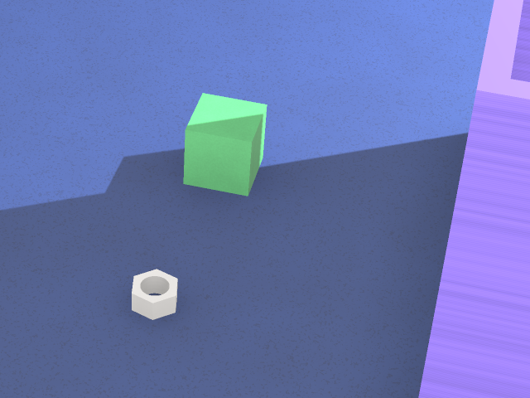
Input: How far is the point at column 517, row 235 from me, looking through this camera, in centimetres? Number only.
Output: 38.7
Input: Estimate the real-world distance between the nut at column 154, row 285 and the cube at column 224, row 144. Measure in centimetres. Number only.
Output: 8.4
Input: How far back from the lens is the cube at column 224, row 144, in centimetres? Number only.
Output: 66.0
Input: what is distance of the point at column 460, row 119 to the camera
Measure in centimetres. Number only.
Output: 73.8
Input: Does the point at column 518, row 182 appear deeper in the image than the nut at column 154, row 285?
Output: no
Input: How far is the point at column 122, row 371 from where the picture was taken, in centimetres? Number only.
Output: 57.9
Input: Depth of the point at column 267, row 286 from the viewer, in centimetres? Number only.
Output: 62.5
